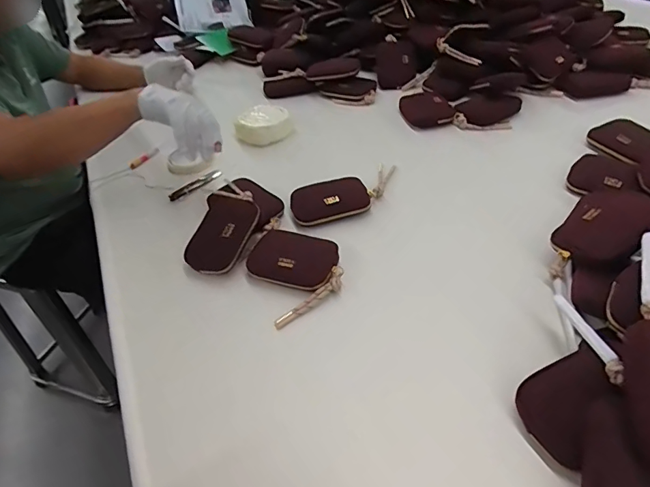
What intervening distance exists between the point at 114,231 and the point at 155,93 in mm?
217

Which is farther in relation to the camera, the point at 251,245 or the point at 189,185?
the point at 189,185

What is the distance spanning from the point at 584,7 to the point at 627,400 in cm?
102.1

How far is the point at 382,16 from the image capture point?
110.2 centimetres

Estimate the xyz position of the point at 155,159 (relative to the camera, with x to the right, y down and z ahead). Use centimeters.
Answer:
(-33.6, -16.5, 88.2)

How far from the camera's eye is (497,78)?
34.47 inches

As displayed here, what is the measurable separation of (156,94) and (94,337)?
4.391 feet

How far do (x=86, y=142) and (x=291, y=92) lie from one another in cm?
48.7

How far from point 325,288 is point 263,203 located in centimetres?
19.0

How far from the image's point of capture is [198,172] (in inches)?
32.81

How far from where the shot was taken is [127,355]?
1.703 ft

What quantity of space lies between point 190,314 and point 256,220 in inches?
6.23

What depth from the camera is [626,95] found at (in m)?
0.863

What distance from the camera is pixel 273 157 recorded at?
0.860m

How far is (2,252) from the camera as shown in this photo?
3.212ft

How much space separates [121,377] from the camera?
0.509 meters

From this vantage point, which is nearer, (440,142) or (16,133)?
(16,133)

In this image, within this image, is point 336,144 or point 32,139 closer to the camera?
point 32,139

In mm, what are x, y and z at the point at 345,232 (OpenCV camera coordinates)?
(29, -16, 634)

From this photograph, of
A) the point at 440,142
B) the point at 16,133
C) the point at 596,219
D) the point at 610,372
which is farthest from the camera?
the point at 440,142

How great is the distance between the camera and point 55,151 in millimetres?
695

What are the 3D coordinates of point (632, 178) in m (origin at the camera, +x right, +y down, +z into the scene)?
(0.435, -0.092, 0.638)

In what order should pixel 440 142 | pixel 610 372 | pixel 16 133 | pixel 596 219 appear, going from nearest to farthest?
pixel 610 372 < pixel 596 219 < pixel 16 133 < pixel 440 142
